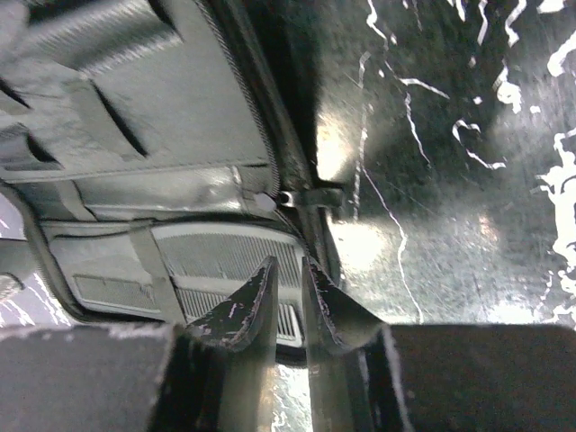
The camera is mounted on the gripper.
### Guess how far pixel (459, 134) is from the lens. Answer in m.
The range from the camera to pixel (459, 134) is 0.127 meters.

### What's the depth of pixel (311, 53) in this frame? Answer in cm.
Along the camera's viewing axis, pixel (311, 53) is 13.4 centimeters out.

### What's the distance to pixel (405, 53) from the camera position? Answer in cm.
From the viewpoint of this photo, pixel (405, 53) is 12.2 centimeters away.

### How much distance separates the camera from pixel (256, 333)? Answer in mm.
The range from the camera to pixel (256, 333) is 75 millimeters.

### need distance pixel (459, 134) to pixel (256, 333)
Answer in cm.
Measured in 3D, the distance from pixel (459, 134) to pixel (256, 333) is 10.2 centimeters.

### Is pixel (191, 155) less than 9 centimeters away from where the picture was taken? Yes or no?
No.

